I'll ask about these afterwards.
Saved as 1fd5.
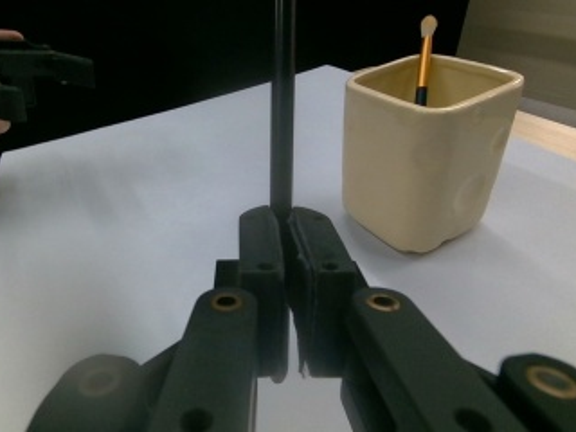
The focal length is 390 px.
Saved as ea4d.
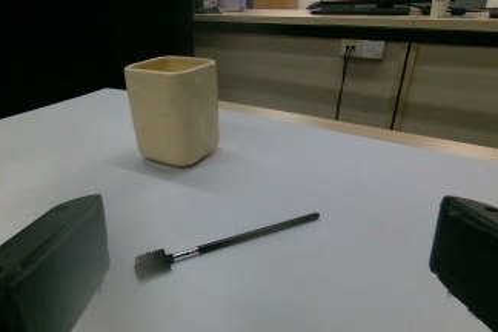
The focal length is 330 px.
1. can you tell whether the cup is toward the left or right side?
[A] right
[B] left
B
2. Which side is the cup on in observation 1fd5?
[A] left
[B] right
B
